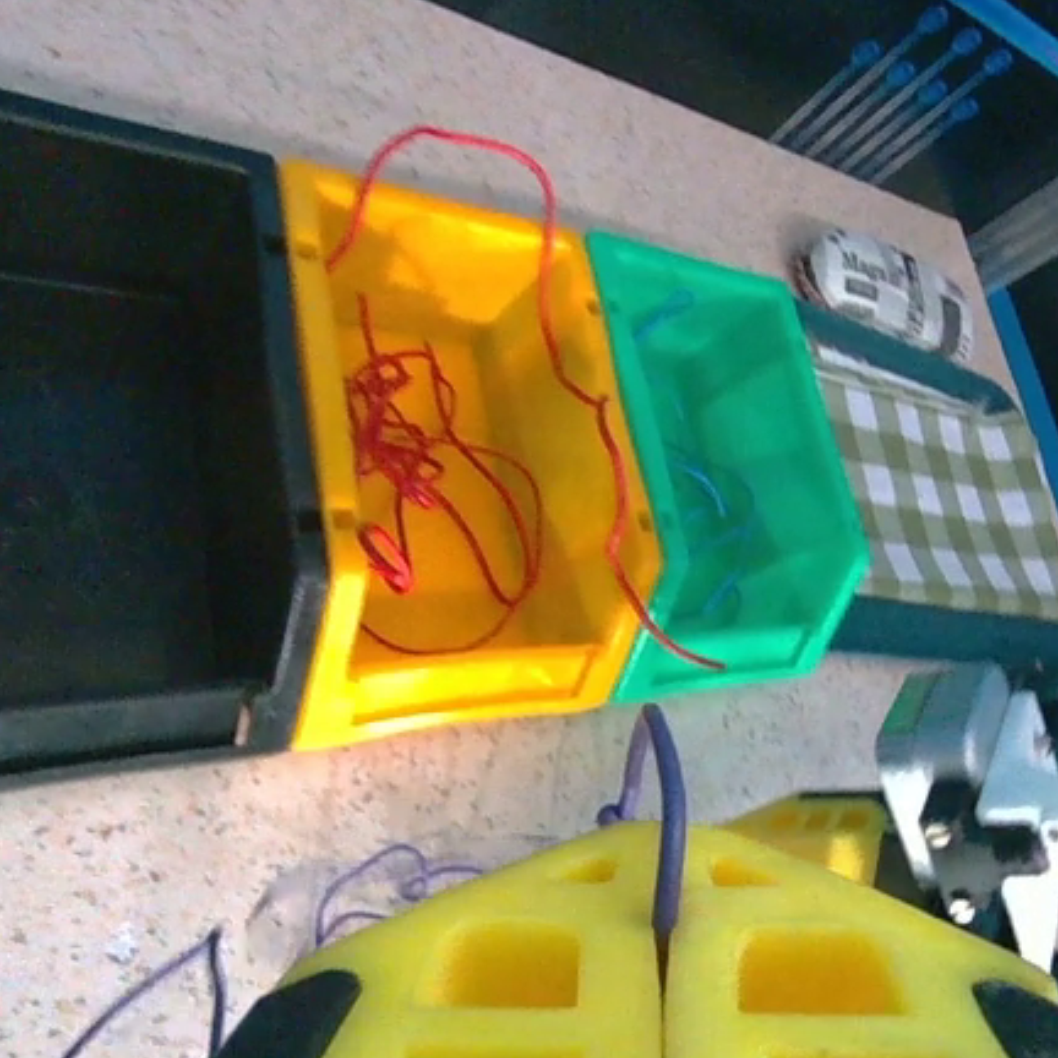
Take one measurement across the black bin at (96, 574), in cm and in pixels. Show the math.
Actual span ≈ 17.8 cm
Opposite edges: (95, 116), (95, 760)
Apparent span = 760 - 116 = 644 px
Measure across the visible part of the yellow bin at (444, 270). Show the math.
Actual span ≈ 18.1 cm
Opposite edges: (456, 203), (465, 720)
Apparent span = √((465 - 456)² + (720 - 203)²) = 517 px
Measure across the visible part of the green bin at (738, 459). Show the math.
Actual span ≈ 18.3 cm
Opposite edges: (717, 264), (744, 682)
Apparent span = √((744 - 717)² + (682 - 264)²) = 419 px
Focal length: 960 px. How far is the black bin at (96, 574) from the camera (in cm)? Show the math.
Distance from the camera = focal length × actual span / apparent span = 960 × 17.8 / 644 = 26.5 cm
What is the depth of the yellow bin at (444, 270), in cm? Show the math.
Distance from the camera = focal length × actual span / apparent span = 960 × 18.1 / 517 = 33.6 cm
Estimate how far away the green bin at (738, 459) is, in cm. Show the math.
Distance from the camera = focal length × actual span / apparent span = 960 × 18.3 / 419 = 41.9 cm
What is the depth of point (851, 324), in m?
0.59
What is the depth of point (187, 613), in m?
0.31
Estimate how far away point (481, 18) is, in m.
0.50
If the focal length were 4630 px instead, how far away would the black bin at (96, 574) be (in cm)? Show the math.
Distance from the camera = focal length × actual span / apparent span = 4630 × 17.8 / 644 = 128.0 cm
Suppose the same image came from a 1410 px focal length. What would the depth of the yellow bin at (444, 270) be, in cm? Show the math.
Distance from the camera = focal length × actual span / apparent span = 1410 × 18.1 / 517 = 49.4 cm
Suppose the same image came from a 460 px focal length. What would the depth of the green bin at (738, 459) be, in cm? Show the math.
Distance from the camera = focal length × actual span / apparent span = 460 × 18.3 / 419 = 20.1 cm
